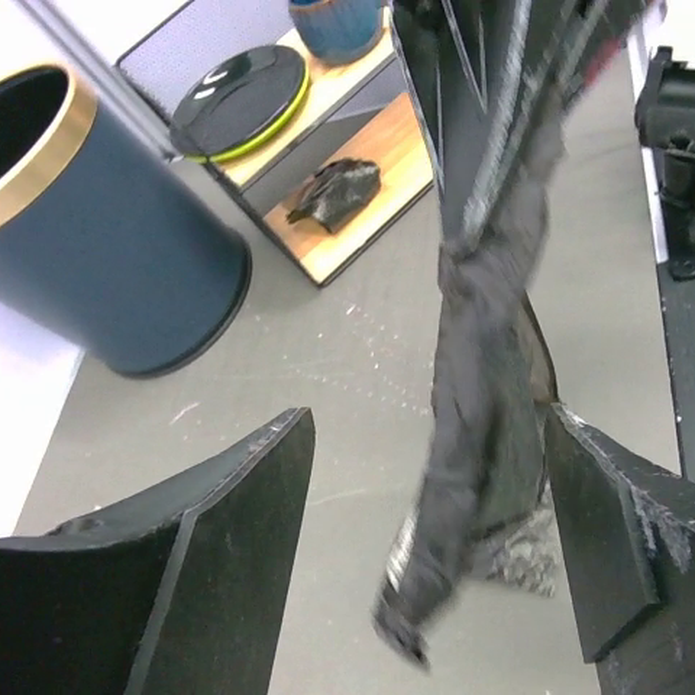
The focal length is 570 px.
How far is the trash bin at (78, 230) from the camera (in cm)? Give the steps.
Actual size ≈ 20.3 cm
Edges: (7, 303), (154, 156)
Apparent size = √((154 − 7)² + (303 − 156)²) = 208 px
Distance from the camera = focal length × actual size ÷ apparent size = 570 × 20.3 ÷ 208 = 55.6 cm
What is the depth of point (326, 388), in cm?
57.9
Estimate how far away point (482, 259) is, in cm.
15.7
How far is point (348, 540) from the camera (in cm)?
49.4
